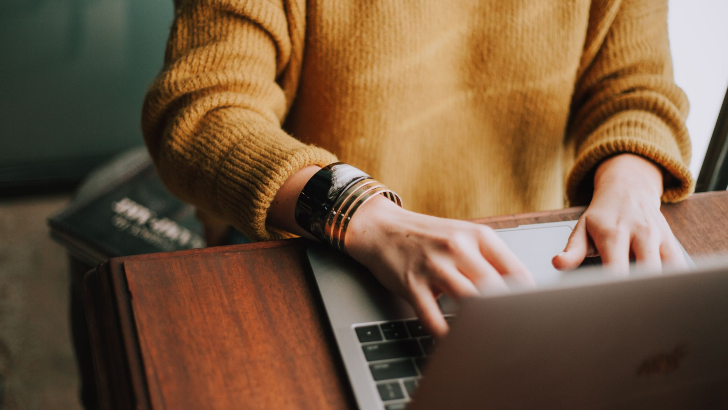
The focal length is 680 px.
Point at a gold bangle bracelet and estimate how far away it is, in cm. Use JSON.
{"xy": [351, 207], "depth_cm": 50.5}
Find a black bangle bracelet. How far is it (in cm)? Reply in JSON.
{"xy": [324, 195], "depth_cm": 51.2}
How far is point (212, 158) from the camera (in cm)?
55.6
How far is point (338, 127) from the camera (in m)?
0.70
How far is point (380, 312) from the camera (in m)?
0.46
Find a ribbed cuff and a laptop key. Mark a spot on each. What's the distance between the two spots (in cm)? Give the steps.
Ribbed cuff: at (636, 146), depth ≈ 60.8 cm
Laptop key: at (391, 350), depth ≈ 43.5 cm
Offset across the image ≈ 26.9 cm
Depth offset = 60.8 - 43.5 = 17.3 cm
Distance = sqrt(offset across the image^2 + depth offset^2) = sqrt(26.9^2 + 17.3^2) = 32.0 cm
